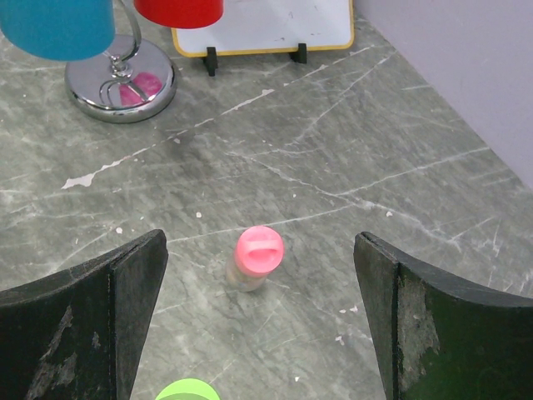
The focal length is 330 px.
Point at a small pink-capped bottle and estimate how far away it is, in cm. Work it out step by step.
Position in the image: (258, 256)
Edge pixels: (235, 249), (273, 268)
Apparent size = √((273 - 235)² + (268 - 249)²) = 42 px
Physical size ≈ 3.7 cm
Distance from the camera = focal length · physical size / apparent size = 330 · 3.7 / 42 = 29.1 cm
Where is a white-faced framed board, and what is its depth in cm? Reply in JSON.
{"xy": [254, 27], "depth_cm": 50.0}
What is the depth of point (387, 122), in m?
0.538
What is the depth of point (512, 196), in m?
0.529
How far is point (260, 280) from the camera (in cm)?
33.0
